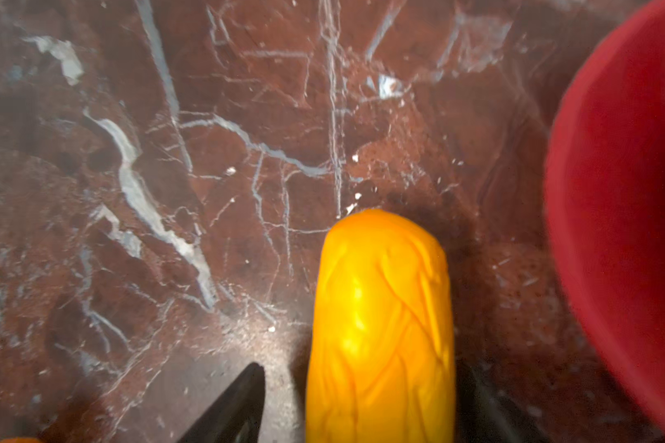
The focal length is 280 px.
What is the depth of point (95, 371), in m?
0.125
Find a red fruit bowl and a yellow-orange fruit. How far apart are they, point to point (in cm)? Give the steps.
Red fruit bowl: pixel (610, 162), depth ≈ 6.6 cm
Yellow-orange fruit: pixel (382, 362), depth ≈ 6.9 cm
Difference in the image plane ≈ 7.0 cm
Depth difference = 6.9 − 6.6 = 0.3 cm
Distance = √(difference in the image plane² + depth difference²) = √(7.0² + 0.3²) = 7.0 cm
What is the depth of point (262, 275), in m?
0.118
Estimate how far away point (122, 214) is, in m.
0.135
